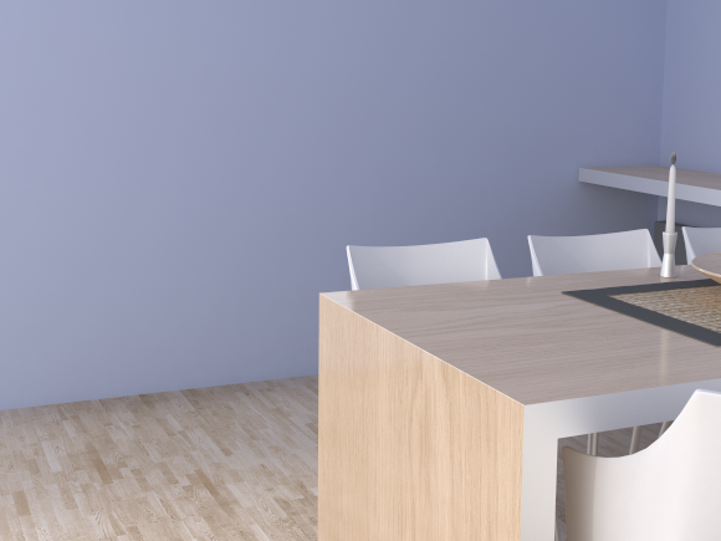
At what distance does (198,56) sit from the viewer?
426 cm

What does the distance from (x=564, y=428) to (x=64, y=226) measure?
2746 mm

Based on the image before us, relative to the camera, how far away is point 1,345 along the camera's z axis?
418 cm

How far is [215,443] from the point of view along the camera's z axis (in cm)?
384

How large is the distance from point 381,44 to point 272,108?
1.75 feet

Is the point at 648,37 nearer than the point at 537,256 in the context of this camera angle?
No

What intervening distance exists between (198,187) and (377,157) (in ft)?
2.48

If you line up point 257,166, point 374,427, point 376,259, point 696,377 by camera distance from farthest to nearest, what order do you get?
point 257,166, point 376,259, point 374,427, point 696,377

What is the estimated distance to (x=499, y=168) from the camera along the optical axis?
4.83 meters

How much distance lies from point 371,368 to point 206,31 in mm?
2195

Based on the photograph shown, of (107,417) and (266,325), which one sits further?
(266,325)

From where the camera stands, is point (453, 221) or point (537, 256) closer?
point (537, 256)

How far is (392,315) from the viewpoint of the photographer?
252cm

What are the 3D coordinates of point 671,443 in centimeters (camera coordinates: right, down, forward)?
(50, 28, 174)

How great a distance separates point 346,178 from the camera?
4.57 meters

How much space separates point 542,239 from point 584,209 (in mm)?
1832

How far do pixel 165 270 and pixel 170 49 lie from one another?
848mm

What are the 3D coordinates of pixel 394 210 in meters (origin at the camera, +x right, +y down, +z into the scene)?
(0.15, -0.25, 4.67)

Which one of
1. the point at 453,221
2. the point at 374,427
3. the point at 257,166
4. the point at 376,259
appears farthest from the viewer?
the point at 453,221

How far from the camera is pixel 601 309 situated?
2586mm

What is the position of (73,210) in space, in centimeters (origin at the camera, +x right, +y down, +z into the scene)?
(-105, -22, 419)

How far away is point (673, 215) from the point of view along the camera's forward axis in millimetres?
2961

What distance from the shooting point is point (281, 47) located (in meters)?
4.37
